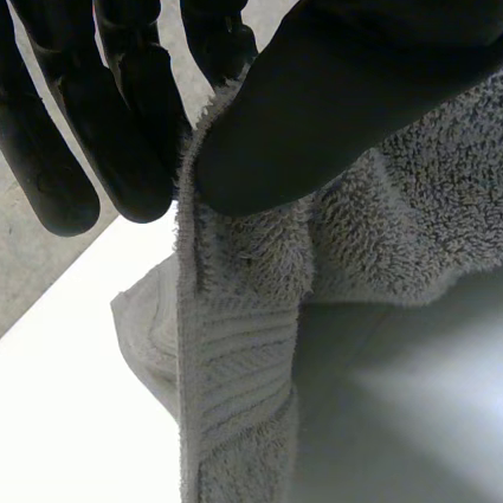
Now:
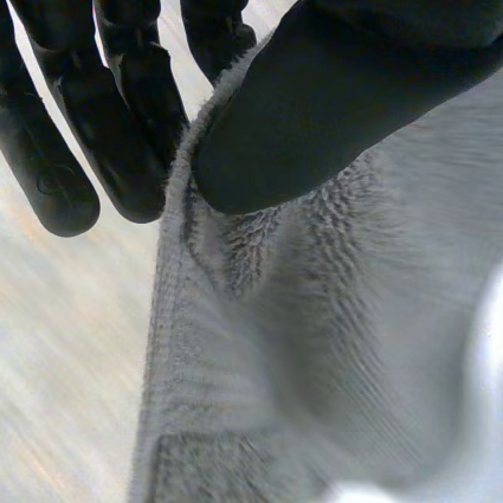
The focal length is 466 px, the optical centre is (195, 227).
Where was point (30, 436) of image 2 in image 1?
out of view
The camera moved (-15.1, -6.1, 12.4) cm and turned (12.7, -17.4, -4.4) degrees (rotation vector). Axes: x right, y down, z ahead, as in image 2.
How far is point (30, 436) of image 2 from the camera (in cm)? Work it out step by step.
Match in image 1: out of view, so can't triangulate
Depth: about 54.2 cm
